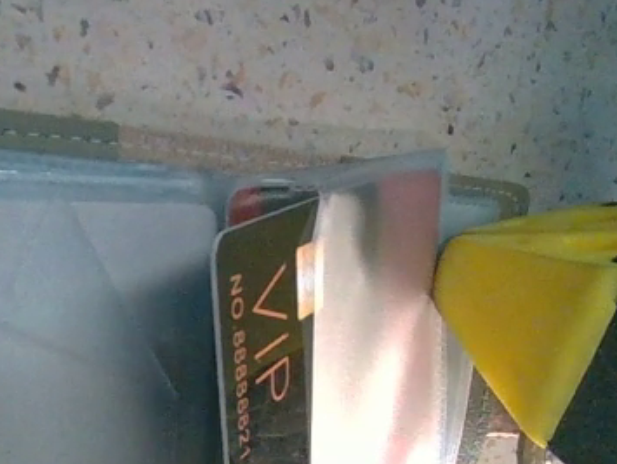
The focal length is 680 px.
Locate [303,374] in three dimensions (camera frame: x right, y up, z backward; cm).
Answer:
(-0.1, -2.1, -10.1)

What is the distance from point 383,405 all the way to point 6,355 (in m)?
0.08

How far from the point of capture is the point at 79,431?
0.324 ft

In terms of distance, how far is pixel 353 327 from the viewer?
0.13 metres

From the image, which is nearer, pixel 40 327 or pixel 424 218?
pixel 40 327

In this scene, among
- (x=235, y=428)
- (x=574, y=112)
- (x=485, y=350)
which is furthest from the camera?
(x=574, y=112)

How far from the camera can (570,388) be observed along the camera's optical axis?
0.12 meters

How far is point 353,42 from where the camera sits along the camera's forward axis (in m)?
0.13

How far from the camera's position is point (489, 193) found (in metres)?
0.16

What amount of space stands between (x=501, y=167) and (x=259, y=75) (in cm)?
6.9

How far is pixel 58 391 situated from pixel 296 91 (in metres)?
0.07

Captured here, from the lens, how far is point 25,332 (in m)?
0.09

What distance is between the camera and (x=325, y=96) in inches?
4.96

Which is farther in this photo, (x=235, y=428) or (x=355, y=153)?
(x=355, y=153)

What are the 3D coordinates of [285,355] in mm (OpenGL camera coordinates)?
(-3, -18, -98)

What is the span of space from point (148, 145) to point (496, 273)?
2.65 inches

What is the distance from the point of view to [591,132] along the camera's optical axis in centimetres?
18.0

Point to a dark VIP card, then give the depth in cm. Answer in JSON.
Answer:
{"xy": [268, 350], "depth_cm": 9.6}
